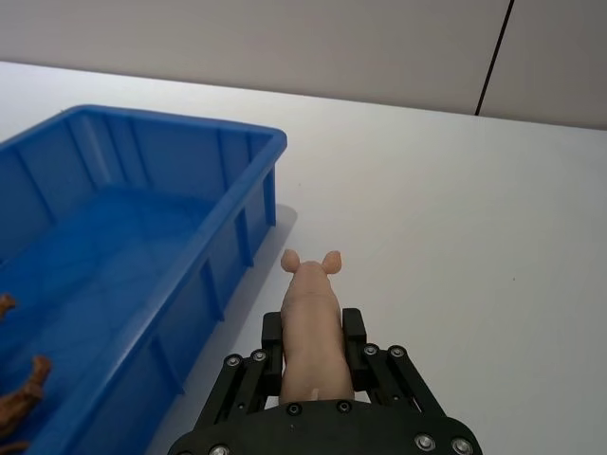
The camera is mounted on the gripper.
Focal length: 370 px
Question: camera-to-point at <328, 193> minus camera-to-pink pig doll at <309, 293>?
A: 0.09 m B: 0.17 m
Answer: B: 0.17 m

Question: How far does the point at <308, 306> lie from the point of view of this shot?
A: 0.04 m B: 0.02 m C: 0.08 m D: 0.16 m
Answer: D: 0.16 m

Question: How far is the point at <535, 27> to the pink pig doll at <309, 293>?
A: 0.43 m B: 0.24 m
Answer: A: 0.43 m

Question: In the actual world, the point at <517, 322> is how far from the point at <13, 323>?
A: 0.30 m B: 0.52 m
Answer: A: 0.30 m

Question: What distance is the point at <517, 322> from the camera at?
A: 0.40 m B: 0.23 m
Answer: B: 0.23 m

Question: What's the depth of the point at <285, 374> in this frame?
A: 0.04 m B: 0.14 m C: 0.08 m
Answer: B: 0.14 m

